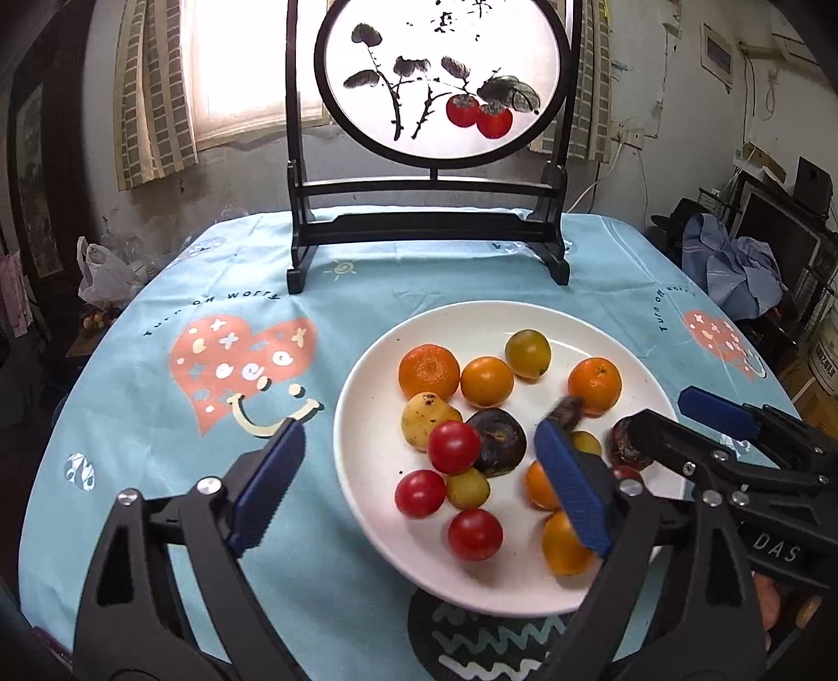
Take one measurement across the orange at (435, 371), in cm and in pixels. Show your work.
Physical size ≈ 4.3 cm
Endpoints: (398, 370), (459, 373)
Size in pixels = √((459 - 398)² + (373 - 370)²) = 61 px
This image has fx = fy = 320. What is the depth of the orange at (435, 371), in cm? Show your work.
Distance = focal length × physical size / size in pixels = 320 × 4.3 / 61 = 22.6 cm
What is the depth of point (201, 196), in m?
0.862
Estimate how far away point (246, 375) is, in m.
0.248
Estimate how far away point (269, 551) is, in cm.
14.6
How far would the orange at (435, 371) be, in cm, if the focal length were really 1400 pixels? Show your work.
Distance = focal length × physical size / size in pixels = 1400 × 4.3 / 61 = 98.7 cm
